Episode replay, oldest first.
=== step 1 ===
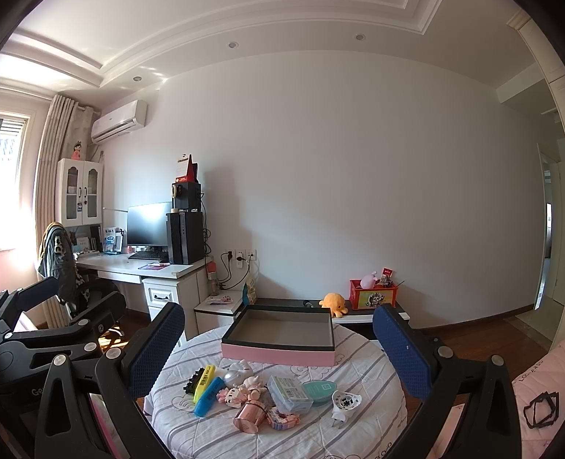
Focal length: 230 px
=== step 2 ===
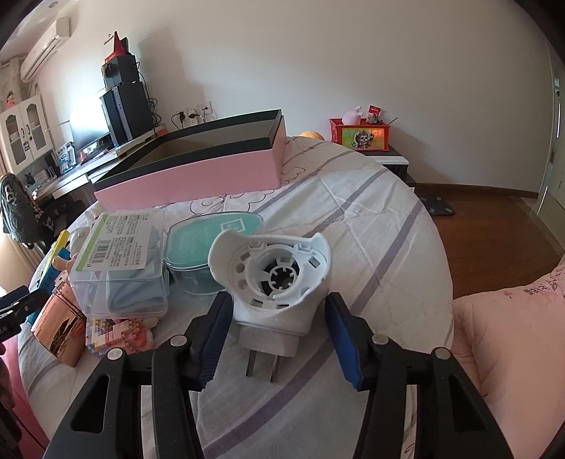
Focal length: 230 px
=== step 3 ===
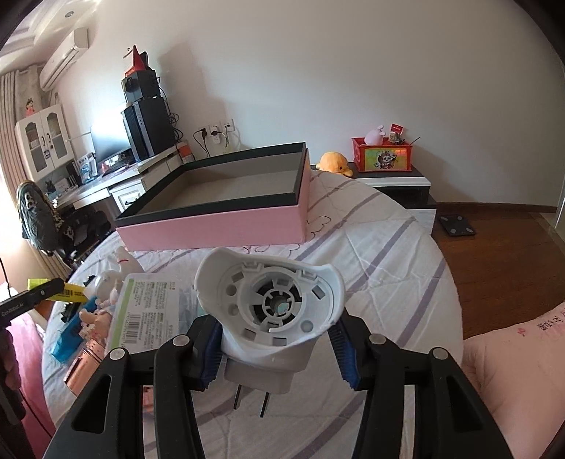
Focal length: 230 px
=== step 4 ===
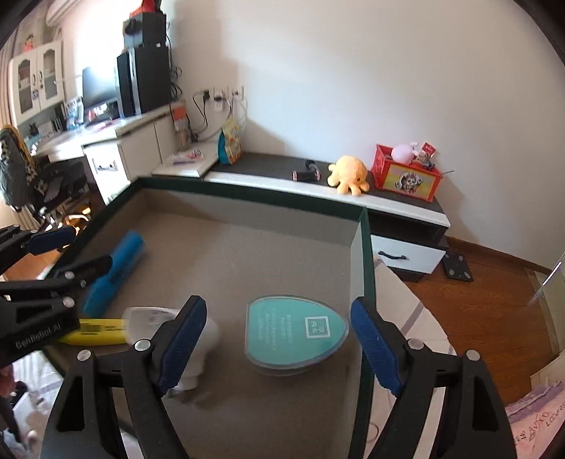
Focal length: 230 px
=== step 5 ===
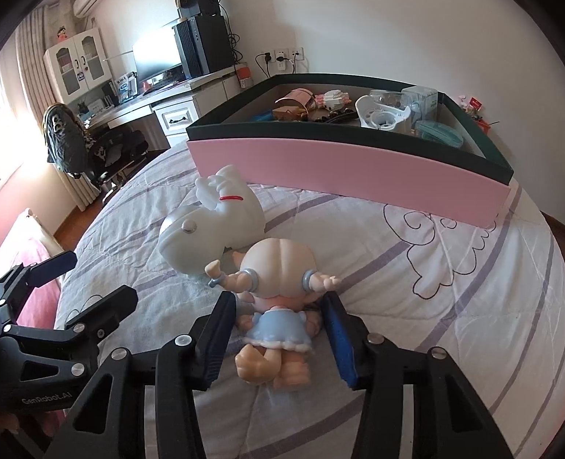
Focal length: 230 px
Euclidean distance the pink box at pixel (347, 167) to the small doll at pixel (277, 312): 0.1 m
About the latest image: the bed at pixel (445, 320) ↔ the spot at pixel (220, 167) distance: 0.2 m
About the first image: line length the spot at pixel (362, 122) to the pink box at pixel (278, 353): 1.7 m
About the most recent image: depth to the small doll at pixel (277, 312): 0.1 m
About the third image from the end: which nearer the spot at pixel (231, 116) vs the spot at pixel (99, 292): the spot at pixel (99, 292)
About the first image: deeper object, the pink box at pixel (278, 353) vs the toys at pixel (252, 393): the pink box
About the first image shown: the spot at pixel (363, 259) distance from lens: 1.6 m
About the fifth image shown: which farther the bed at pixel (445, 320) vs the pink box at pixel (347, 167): the pink box
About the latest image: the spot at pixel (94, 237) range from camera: 0.2 m
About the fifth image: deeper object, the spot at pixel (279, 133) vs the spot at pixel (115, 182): the spot at pixel (115, 182)
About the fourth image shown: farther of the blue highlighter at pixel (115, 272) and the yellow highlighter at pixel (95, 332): the blue highlighter
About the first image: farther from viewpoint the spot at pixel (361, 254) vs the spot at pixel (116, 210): the spot at pixel (116, 210)
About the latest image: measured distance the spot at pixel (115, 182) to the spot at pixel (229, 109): 1.7 m
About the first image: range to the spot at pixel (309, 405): 0.3 m
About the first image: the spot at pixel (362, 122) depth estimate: 1.6 m
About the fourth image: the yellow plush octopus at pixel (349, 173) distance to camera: 0.9 m
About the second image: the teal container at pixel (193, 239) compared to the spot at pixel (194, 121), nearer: the teal container at pixel (193, 239)
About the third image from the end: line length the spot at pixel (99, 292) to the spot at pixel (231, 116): 1.4 m
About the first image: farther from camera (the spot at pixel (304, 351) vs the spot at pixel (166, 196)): the spot at pixel (166, 196)
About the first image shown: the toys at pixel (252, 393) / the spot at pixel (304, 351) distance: 0.2 m
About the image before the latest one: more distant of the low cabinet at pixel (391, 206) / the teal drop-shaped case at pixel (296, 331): the low cabinet
